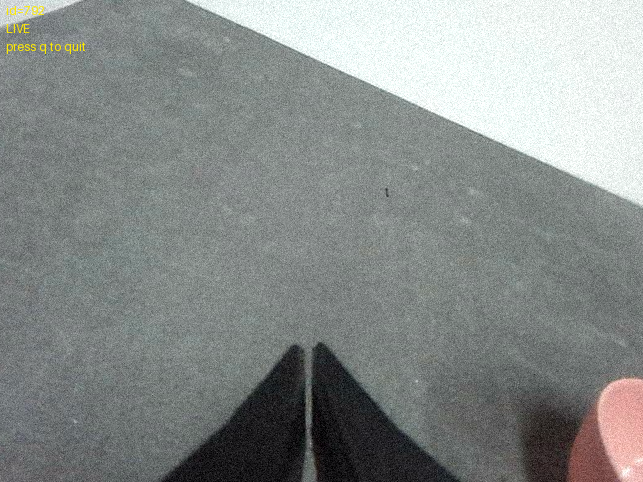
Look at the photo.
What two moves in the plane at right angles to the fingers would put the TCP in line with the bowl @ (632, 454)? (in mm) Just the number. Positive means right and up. [167, -142]
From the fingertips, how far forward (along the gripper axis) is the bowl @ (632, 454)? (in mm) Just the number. 127
